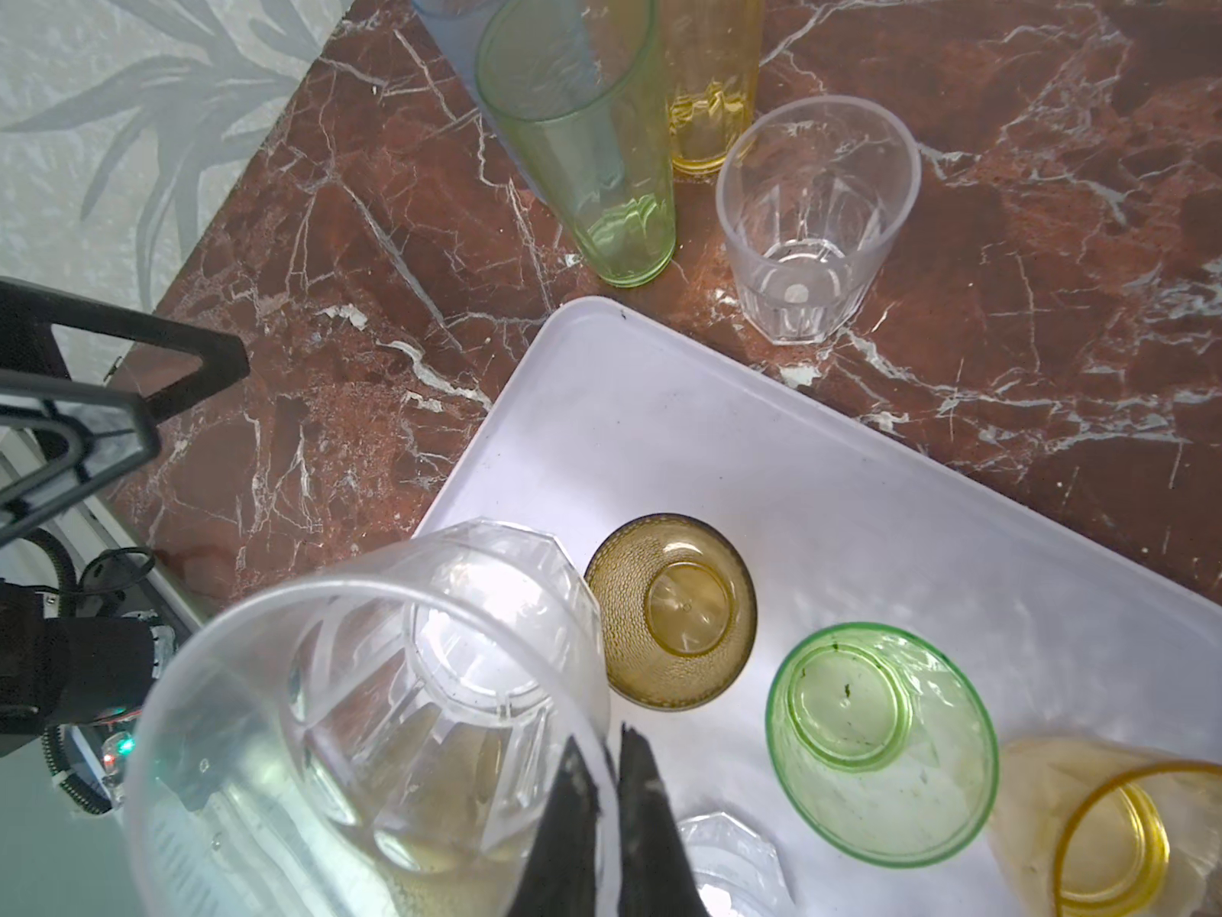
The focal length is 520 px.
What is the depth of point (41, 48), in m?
0.42
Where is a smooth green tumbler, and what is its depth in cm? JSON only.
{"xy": [580, 122], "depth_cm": 21.5}
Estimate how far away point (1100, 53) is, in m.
0.29
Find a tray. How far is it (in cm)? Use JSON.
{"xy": [626, 428], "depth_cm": 32.0}
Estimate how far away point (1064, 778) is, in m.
0.17
